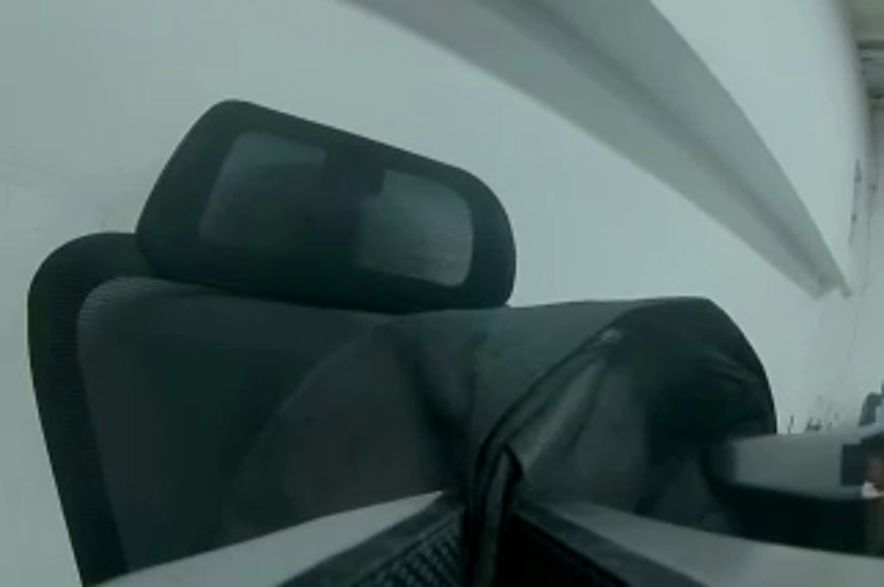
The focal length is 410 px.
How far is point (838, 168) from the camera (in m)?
1.246
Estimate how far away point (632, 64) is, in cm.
65.2
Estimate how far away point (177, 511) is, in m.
0.324
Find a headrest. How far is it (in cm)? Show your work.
Pixel: (325, 212)
Edge pixels: (313, 305), (351, 136)
Apparent size = √((351 - 313)² + (305 - 136)²) = 173 px
True size ≈ 17.8 cm
Depth = focal length · true size / apparent size = 410 · 17.8 / 173 = 42.2 cm
